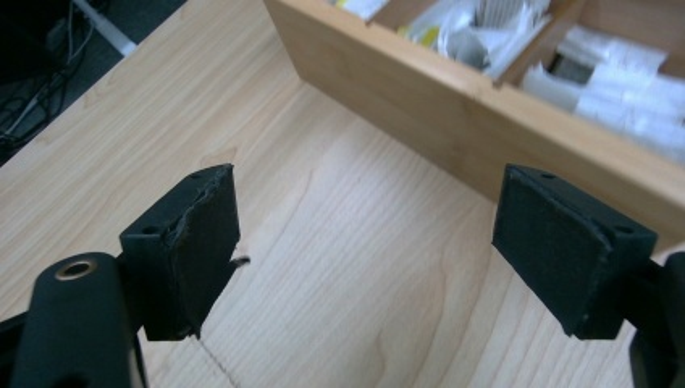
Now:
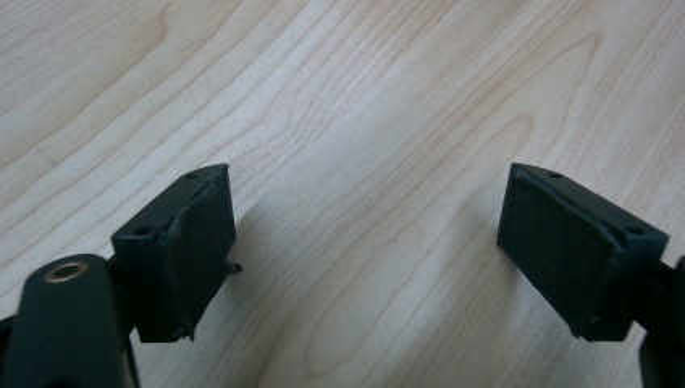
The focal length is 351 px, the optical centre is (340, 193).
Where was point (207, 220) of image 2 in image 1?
on the gripper
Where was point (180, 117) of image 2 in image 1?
out of view
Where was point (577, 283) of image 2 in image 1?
on the gripper
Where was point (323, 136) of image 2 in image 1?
out of view
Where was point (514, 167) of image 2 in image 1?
on the gripper
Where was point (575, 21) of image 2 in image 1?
out of view
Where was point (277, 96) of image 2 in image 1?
out of view
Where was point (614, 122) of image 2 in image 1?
out of view
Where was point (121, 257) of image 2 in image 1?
on the gripper
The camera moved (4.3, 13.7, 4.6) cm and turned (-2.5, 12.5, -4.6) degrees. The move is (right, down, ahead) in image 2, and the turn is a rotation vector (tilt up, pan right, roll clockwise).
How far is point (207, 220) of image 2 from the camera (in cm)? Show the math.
Match in image 1: it moves with the camera, so can't triangulate
Estimated depth ≈ 7.6 cm
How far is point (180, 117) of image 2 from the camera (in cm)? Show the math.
Match in image 1: out of view, so can't triangulate
Estimated depth ≈ 11.6 cm
